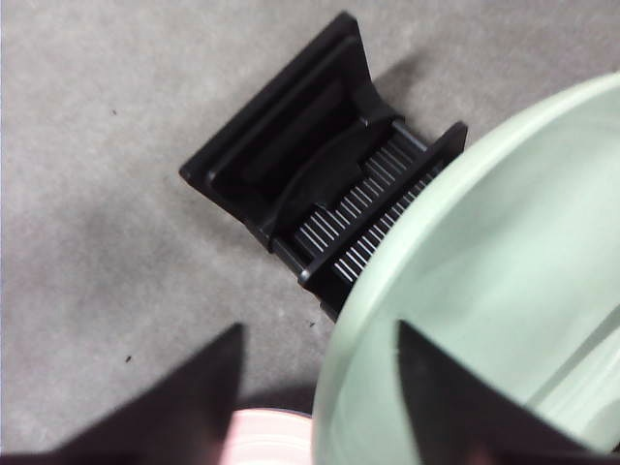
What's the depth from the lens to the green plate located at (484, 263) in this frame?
5.9 in
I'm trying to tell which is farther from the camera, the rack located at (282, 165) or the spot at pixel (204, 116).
The spot at pixel (204, 116)
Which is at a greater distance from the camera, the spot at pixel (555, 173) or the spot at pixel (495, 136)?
The spot at pixel (555, 173)
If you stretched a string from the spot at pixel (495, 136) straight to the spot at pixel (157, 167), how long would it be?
10.3 in
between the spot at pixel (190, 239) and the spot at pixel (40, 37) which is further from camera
The spot at pixel (40, 37)
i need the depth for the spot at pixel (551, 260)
6.3 in
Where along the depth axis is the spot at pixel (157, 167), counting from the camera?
12.2 in
